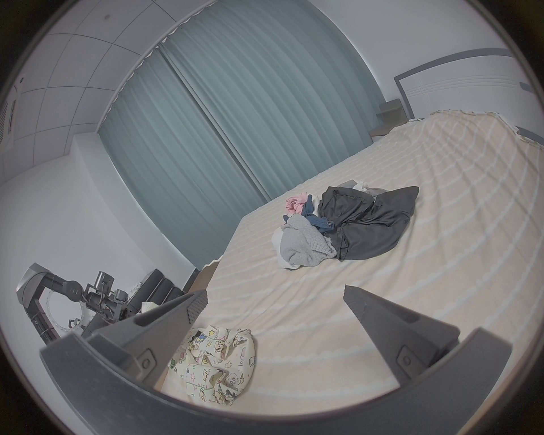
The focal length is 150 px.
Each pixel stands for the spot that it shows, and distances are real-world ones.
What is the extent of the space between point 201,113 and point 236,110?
0.391 meters

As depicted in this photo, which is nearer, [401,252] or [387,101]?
[401,252]

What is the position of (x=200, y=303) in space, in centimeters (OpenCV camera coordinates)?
(-4.6, 5.5, 8.1)

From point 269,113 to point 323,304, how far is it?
154.9 centimetres

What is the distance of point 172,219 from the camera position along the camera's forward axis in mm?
1799

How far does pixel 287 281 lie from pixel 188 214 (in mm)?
1772

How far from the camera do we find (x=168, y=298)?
1.519m

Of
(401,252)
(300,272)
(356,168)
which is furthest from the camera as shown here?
(356,168)

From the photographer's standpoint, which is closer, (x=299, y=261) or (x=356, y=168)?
(x=299, y=261)

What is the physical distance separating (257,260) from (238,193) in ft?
3.724

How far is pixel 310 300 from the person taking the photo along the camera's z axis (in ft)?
1.152

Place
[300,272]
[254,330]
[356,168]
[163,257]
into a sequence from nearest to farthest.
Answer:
[254,330] → [300,272] → [356,168] → [163,257]

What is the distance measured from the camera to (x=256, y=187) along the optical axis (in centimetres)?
160.0

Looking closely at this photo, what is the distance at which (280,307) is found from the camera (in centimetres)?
38.2

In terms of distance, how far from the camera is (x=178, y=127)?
1.304 meters

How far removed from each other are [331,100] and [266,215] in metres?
1.308

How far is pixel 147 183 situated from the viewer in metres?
1.568

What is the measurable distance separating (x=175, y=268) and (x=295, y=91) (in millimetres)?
2641

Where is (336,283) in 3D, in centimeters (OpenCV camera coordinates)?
(16.9, 17.3, 34.9)

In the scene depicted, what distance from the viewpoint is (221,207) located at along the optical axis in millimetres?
1741

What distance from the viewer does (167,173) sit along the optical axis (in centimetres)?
153.3

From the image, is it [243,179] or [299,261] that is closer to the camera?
[299,261]

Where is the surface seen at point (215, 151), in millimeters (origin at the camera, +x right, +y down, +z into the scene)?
(-603, -706, 1442)
